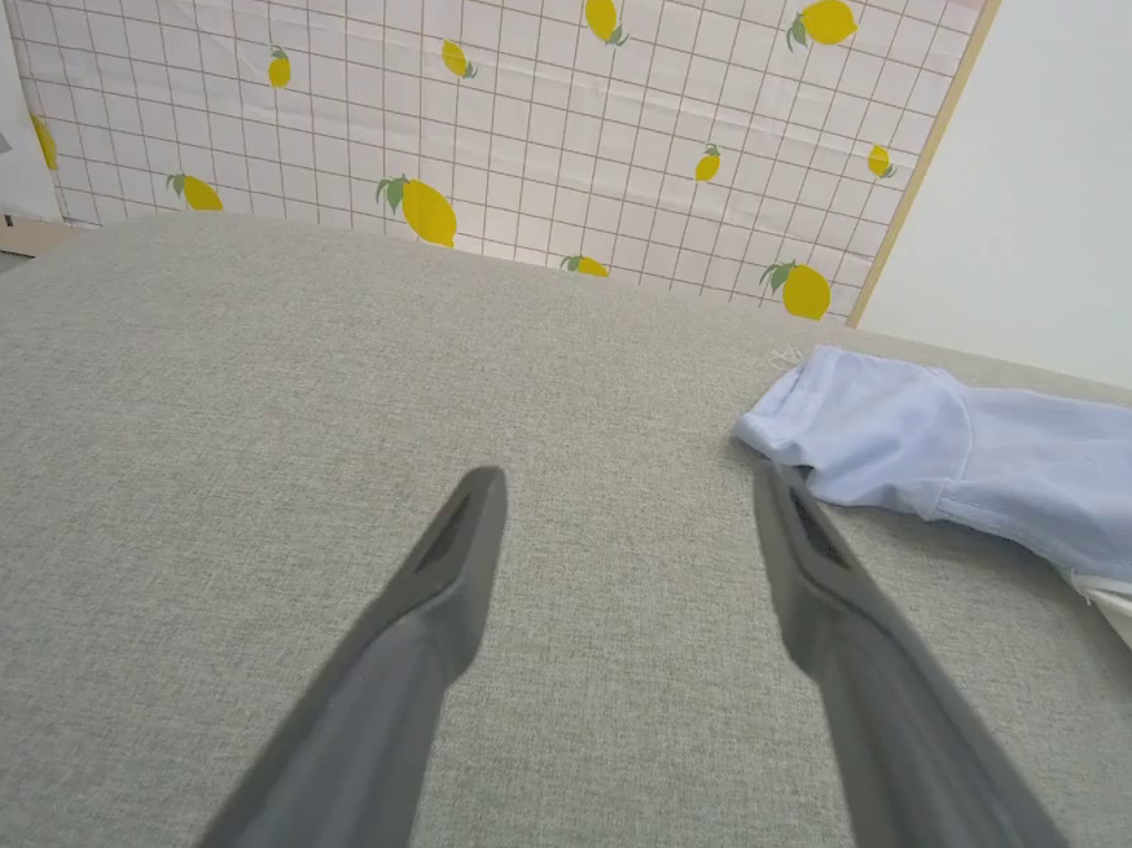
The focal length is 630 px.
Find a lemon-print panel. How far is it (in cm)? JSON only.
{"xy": [513, 141], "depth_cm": 87.3}
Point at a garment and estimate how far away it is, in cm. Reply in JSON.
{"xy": [1083, 490], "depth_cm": 25.0}
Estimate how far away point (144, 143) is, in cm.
88.5
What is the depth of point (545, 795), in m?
0.173
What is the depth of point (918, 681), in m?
0.064
